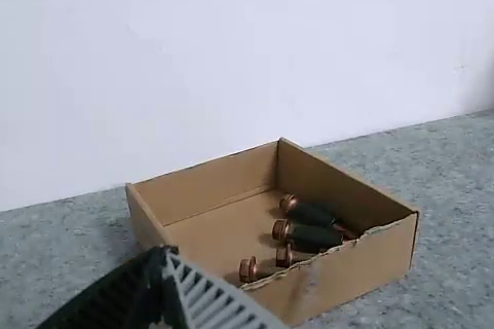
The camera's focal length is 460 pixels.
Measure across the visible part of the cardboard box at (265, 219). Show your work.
Physical span ≈ 17.8 cm
Edge pixels: (173, 171), (385, 283)
Apparent span = √((385 − 173)² + (283 − 171)²) = 240 px
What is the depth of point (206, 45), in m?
0.44
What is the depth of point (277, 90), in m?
0.48
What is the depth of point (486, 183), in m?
0.41
